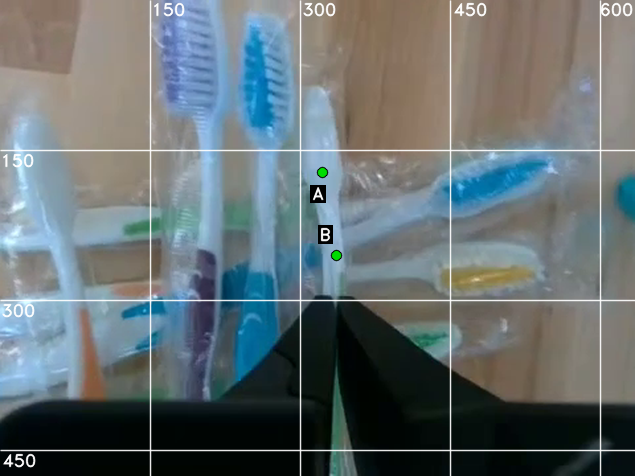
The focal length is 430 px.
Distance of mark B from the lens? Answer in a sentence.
That's 12 cm.
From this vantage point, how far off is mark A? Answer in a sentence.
It's 12 cm away.
